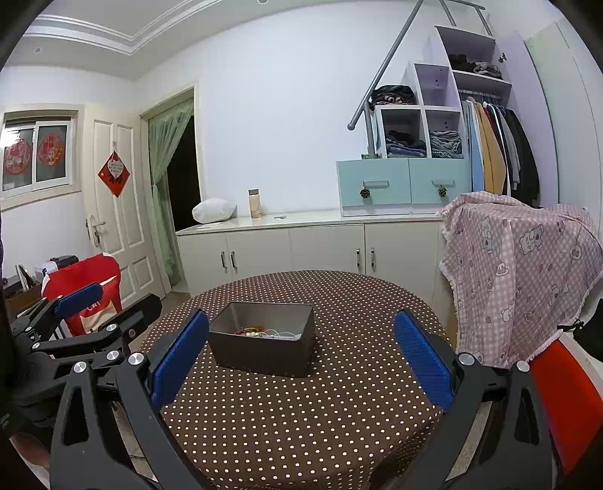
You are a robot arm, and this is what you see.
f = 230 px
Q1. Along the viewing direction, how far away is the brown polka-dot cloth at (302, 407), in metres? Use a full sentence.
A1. The camera sees the brown polka-dot cloth at (302, 407) at a depth of 0.226 m.

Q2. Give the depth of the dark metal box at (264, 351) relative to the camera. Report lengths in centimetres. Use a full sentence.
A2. Measured from the camera, the dark metal box at (264, 351) is 27.2 cm away.

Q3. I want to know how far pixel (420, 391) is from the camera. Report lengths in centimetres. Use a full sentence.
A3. In camera coordinates, pixel (420, 391) has a depth of 21.5 cm.

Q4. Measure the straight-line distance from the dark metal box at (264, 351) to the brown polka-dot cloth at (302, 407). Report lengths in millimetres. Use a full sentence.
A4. A string stretched from the dark metal box at (264, 351) to the brown polka-dot cloth at (302, 407) would measure 87 mm.

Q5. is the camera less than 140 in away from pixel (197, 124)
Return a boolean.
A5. true

